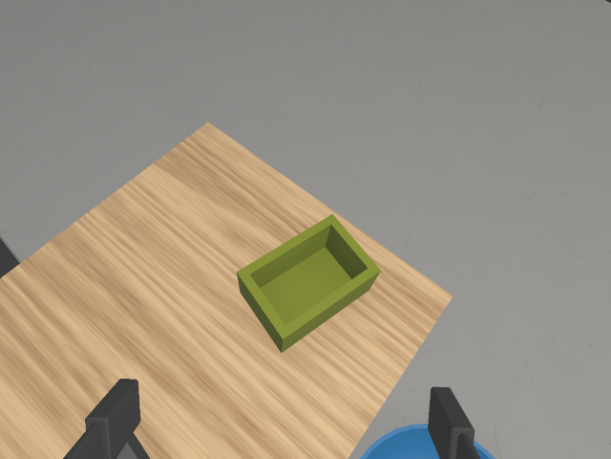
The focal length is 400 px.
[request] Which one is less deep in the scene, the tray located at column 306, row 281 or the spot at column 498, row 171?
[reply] the tray located at column 306, row 281
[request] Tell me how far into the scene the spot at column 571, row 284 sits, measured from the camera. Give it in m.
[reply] around 0.398 metres
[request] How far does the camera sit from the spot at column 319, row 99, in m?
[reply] around 0.494 metres
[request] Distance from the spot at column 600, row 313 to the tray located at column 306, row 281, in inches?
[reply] around 11.1 inches
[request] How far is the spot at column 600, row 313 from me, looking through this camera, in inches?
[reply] around 15.2 inches
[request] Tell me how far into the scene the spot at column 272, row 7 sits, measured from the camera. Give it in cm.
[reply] around 57.7 centimetres
